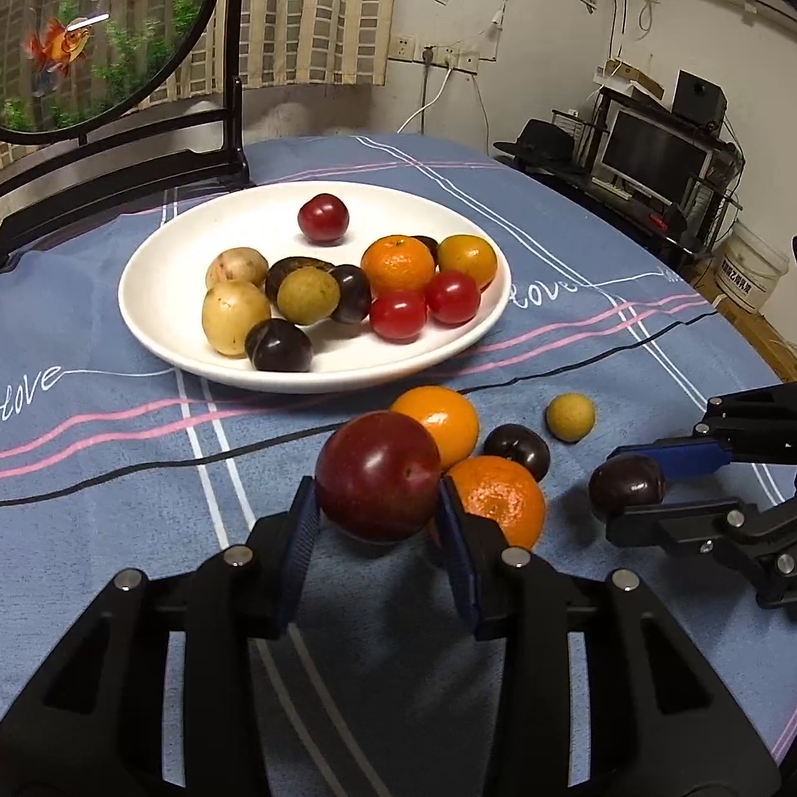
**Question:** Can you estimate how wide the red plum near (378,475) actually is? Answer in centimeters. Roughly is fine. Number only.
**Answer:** 4

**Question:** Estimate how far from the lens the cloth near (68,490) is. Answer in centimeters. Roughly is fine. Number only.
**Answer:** 13

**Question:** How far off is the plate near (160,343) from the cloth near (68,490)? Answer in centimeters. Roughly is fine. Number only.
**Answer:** 9

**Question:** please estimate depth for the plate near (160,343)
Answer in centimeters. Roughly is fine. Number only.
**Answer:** 16

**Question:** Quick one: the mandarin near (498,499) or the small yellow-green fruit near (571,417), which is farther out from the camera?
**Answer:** small yellow-green fruit

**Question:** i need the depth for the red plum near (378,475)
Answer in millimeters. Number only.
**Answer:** 99

